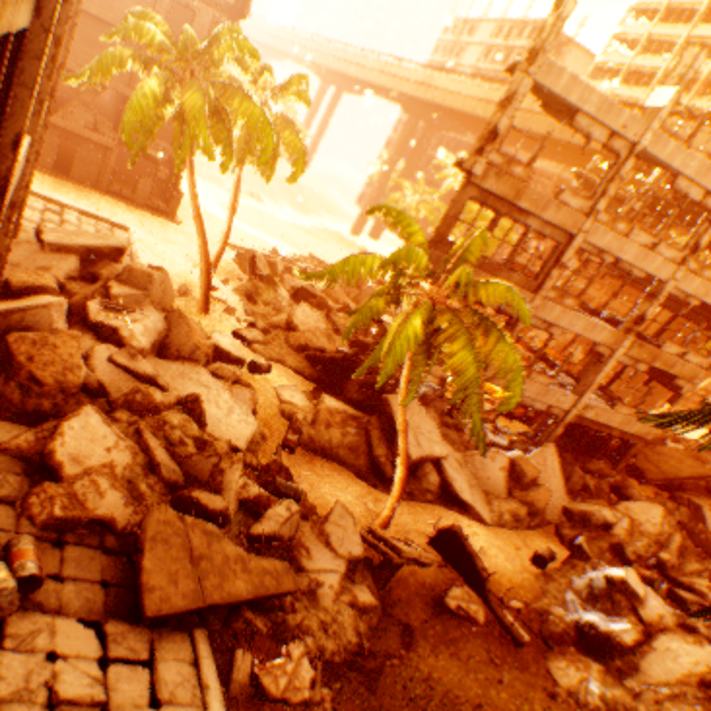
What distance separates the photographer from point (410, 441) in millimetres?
21386

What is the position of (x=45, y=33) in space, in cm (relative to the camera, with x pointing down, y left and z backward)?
(-333, 322, -619)

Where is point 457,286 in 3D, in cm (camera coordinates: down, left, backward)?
(-169, -243, -1647)

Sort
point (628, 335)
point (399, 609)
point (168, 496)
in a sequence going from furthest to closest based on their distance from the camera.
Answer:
point (628, 335) > point (399, 609) > point (168, 496)

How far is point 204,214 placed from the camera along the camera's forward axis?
47.5m

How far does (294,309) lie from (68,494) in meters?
17.5

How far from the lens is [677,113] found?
45.8m

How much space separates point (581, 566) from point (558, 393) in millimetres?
7517

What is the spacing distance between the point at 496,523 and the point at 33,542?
1624 cm

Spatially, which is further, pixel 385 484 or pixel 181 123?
pixel 181 123

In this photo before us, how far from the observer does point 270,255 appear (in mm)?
43557

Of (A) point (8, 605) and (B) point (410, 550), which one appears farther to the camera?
(B) point (410, 550)

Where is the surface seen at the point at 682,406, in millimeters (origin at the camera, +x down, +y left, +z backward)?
(5551, -32461, -69456)

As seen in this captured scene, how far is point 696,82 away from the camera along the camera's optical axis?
64.0 m

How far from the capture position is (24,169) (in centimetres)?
1096

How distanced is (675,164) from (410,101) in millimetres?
60920

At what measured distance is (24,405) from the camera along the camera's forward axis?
13.6 m

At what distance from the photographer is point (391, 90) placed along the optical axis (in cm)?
7874

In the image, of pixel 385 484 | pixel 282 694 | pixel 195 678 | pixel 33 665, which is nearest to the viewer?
pixel 33 665

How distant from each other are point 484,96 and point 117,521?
61.3 metres

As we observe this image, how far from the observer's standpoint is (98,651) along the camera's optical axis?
9.58 m

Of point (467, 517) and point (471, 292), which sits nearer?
point (471, 292)

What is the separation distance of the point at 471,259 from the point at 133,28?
1508cm
